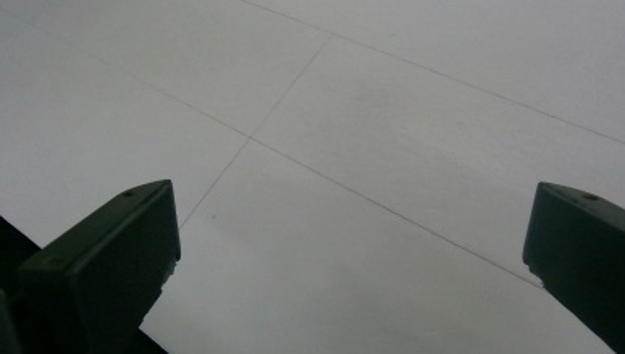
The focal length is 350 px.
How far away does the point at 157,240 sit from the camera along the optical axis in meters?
0.081

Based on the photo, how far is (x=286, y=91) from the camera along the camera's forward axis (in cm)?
21.5

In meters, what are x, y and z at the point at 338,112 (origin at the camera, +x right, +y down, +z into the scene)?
(0.015, -0.038, 0.205)

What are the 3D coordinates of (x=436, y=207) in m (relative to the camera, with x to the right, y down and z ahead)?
(0.062, 0.015, 0.175)

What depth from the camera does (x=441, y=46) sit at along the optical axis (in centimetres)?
21.9

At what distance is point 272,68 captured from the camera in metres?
0.224

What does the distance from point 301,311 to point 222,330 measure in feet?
0.122

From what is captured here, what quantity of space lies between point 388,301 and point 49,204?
0.628 feet

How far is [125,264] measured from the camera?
0.068m

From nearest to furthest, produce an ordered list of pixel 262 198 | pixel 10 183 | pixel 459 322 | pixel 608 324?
pixel 608 324 < pixel 459 322 < pixel 262 198 < pixel 10 183

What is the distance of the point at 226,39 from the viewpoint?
0.240m

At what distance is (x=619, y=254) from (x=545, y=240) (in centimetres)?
1.9

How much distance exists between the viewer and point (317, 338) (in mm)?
155

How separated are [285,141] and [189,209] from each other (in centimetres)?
6.4

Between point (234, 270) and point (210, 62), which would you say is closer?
point (234, 270)

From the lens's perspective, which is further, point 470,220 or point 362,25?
point 362,25

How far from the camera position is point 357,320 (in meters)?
0.156

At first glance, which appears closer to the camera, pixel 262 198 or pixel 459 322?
pixel 459 322

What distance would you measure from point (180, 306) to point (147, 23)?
0.203 meters

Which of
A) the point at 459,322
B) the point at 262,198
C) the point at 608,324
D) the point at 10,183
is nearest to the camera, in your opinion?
the point at 608,324

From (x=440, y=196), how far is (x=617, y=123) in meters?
0.107

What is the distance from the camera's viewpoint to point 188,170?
7.80 inches

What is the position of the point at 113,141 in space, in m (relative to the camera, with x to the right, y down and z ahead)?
(-0.120, -0.022, 0.212)
